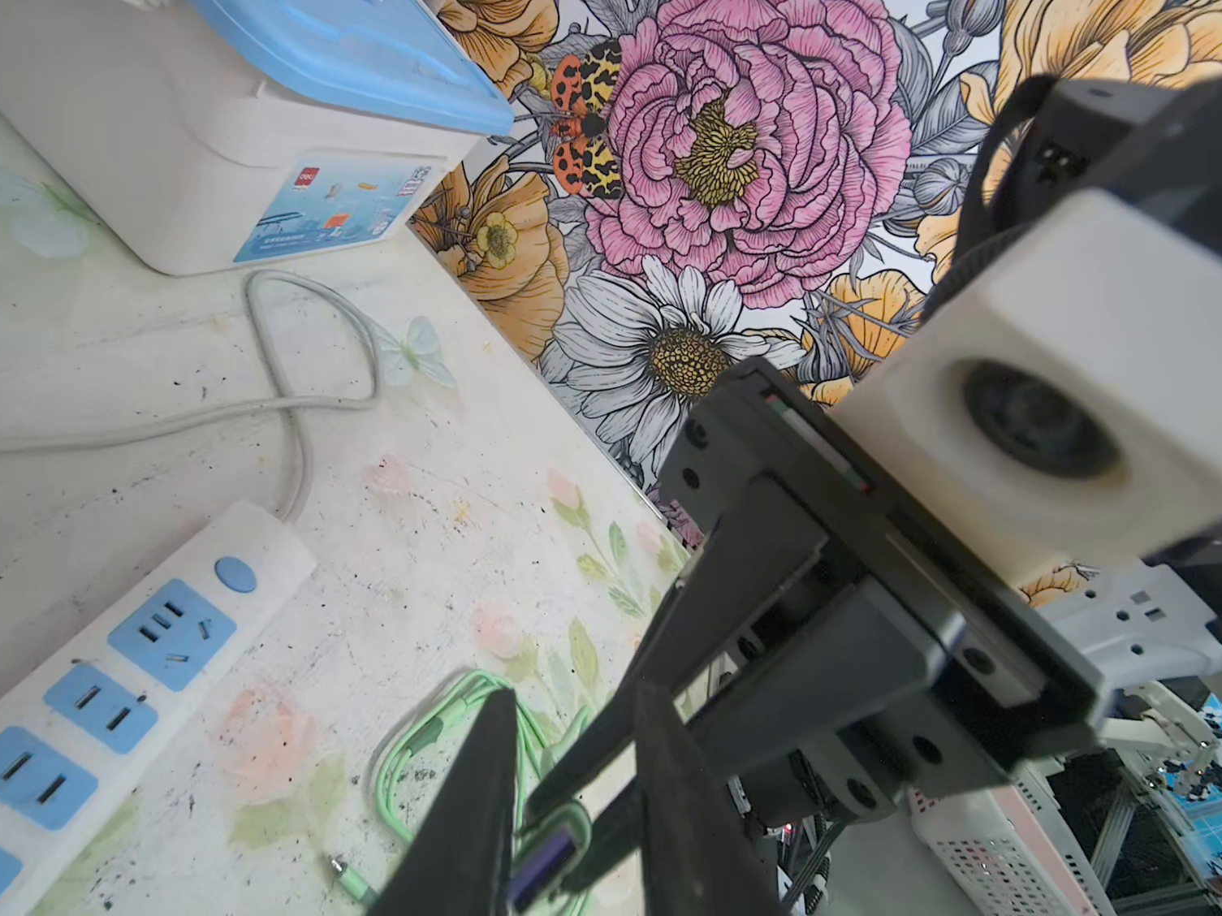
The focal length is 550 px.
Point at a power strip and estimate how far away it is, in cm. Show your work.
Position in the image: (74, 701)
Opposite edges: (22, 682), (122, 801)
Size in pixels = sqrt((122 - 22)^2 + (801 - 682)^2) = 155 px
True size: about 5.3 cm
Depth = focal length * true size / size in pixels = 550 * 5.3 / 155 = 18.8 cm
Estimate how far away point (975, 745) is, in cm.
11.9
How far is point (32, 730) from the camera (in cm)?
18.7
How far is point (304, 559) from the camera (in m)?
0.291
